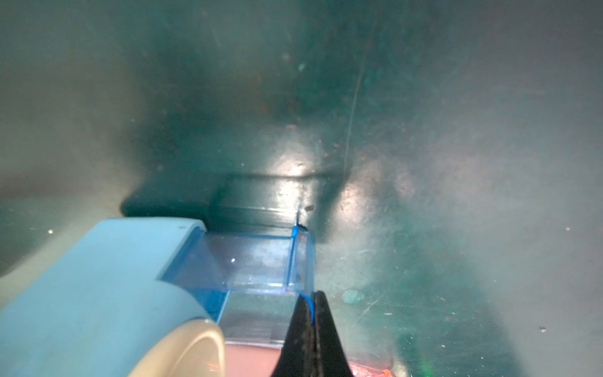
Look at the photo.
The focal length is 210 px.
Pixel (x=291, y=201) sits 0.093 m from the camera.
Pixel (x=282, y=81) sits 0.066 m from the camera.
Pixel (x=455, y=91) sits 0.063 m from the camera.
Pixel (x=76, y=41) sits 0.065 m from the camera.
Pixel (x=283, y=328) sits 0.158 m from the camera.
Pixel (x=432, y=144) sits 0.073 m from the camera.
